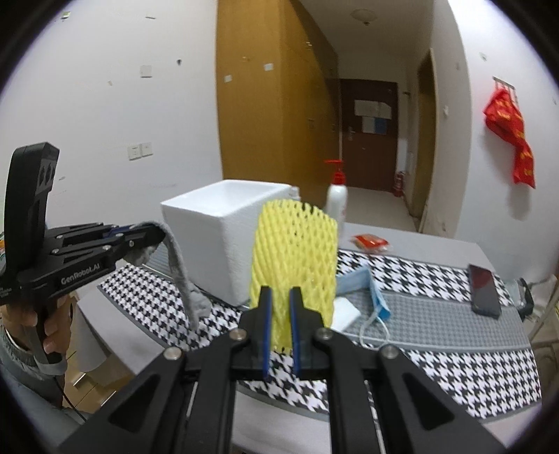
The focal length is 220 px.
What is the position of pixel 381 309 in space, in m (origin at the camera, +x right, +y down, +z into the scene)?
(0.152, 0.108, 0.283)

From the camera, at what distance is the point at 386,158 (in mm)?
3281

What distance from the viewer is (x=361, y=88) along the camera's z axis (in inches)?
113.23

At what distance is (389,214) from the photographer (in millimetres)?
2600

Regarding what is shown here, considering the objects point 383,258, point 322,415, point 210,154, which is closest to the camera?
point 322,415

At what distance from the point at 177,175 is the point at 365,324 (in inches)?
56.83

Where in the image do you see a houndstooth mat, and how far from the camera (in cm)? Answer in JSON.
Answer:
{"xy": [437, 363], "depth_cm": 19.7}

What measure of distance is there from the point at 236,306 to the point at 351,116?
3890mm

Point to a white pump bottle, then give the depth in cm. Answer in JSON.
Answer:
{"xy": [337, 196], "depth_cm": 42.9}

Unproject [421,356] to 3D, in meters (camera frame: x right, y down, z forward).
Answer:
(0.197, 0.166, 0.216)

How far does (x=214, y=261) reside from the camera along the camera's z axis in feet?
1.02

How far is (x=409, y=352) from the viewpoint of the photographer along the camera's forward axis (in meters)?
0.23

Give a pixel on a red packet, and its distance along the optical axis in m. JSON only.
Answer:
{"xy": [372, 243], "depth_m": 0.457}

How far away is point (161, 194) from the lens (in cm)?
122.7

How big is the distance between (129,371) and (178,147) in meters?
1.42

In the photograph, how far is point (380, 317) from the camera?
290 mm

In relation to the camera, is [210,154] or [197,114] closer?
[197,114]

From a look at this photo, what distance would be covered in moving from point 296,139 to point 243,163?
0.48 metres

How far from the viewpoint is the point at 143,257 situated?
175 mm

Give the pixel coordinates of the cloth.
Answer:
(182,272)

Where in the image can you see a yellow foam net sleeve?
(295, 258)

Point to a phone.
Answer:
(484, 290)
